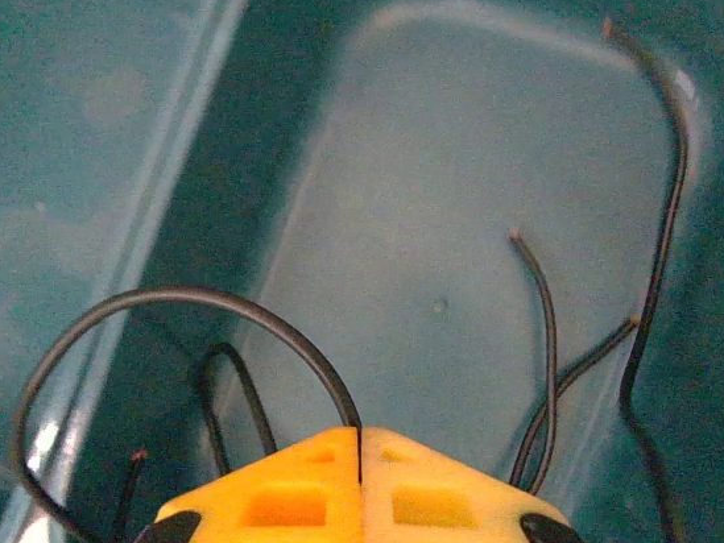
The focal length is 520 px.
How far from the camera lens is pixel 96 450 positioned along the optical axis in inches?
5.52

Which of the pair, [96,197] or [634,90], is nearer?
[634,90]

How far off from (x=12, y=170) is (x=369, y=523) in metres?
0.217

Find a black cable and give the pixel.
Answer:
(173, 299)

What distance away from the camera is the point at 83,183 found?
20.4 centimetres

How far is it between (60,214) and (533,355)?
0.190 m

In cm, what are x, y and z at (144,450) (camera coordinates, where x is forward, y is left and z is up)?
(16.4, 7.0, -5.7)

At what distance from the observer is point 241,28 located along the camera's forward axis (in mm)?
137

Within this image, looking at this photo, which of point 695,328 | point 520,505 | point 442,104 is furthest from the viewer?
point 442,104

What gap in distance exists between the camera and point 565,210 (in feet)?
0.596

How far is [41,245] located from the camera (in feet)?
0.672

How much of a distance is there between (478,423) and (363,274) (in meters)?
0.066

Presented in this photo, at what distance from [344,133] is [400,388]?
9.5cm

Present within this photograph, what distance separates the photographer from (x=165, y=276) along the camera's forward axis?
144 millimetres

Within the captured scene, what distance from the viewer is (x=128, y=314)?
0.443 ft

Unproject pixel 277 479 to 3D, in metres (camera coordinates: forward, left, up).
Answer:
(0.072, 0.012, -0.029)

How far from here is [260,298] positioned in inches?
7.60

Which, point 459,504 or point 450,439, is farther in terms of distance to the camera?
point 450,439
